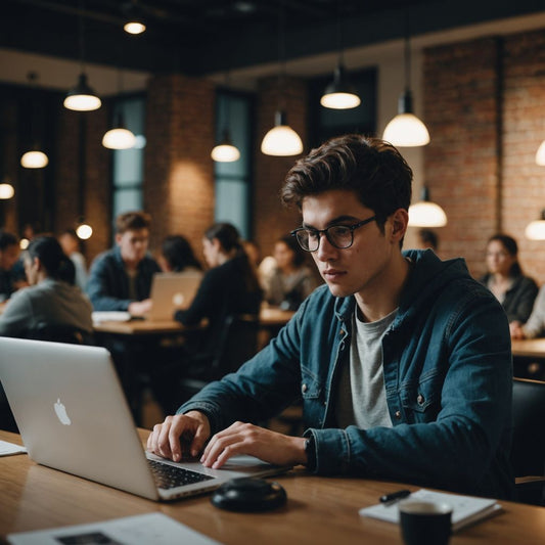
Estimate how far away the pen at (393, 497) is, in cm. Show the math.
Edge pixels: (379, 501), (410, 490)
Actual span parallel to the image plane ≈ 5.6 cm
Apparent span = √((410 - 379)² + (501 - 490)²) = 33 px
Focal length ≈ 770 px
Distance = focal length · actual span / apparent span = 770 · 5.6 / 33 = 130.7 cm
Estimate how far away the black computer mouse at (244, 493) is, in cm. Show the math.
Edge pixels: (211, 495), (287, 495)
Actual span parallel to the image plane ≈ 12.5 cm
Apparent span = 287 - 211 = 76 px
Distance = focal length · actual span / apparent span = 770 · 12.5 / 76 = 126.6 cm
